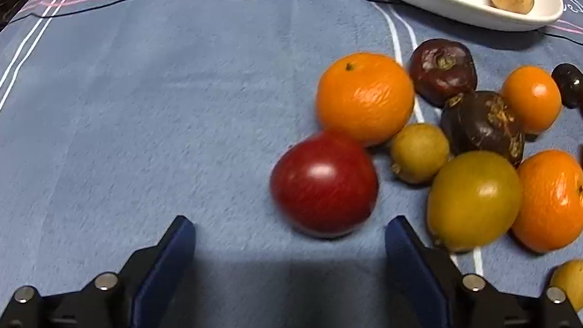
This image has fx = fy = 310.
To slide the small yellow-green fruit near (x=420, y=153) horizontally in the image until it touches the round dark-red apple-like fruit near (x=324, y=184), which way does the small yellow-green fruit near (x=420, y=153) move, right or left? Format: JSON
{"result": "left"}
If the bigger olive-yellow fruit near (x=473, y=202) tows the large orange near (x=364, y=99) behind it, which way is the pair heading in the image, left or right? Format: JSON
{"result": "right"}
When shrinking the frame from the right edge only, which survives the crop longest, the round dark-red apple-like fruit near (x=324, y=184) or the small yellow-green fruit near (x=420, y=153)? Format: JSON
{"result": "the round dark-red apple-like fruit"}
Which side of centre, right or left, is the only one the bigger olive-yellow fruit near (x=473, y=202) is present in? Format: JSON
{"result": "right"}
